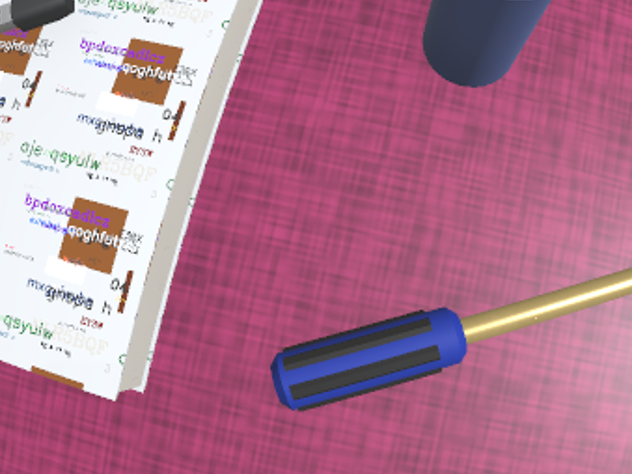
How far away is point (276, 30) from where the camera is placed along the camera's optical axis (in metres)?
0.243

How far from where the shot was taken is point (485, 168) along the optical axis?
23.1 cm

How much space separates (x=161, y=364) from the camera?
22.7 cm

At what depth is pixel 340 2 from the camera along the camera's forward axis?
0.243 metres

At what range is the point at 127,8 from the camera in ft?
0.707

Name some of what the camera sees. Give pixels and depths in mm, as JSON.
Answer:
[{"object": "screwdriver", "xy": [431, 340], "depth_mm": 203}, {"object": "book", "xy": [69, 116], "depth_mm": 211}]

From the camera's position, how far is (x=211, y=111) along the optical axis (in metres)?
0.229

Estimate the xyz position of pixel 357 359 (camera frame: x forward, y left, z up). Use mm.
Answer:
(204, -13, -39)

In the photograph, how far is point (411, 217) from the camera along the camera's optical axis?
0.754ft

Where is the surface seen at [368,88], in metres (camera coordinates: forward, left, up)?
(0.237, -0.019, 0.055)

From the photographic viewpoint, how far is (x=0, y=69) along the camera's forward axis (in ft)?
0.707
